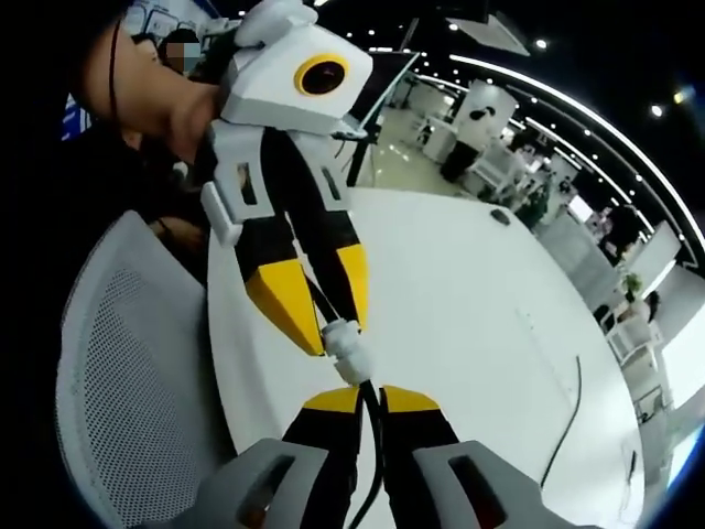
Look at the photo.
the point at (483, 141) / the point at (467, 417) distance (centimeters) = 352.7
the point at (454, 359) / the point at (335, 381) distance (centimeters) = 18.8
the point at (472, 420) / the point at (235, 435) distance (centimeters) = 30.7
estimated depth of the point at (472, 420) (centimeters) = 26.0
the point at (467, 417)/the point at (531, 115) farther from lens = point at (531, 115)
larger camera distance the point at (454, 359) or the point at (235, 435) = point at (454, 359)
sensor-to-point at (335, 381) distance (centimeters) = 25.8
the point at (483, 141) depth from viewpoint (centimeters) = 262.8
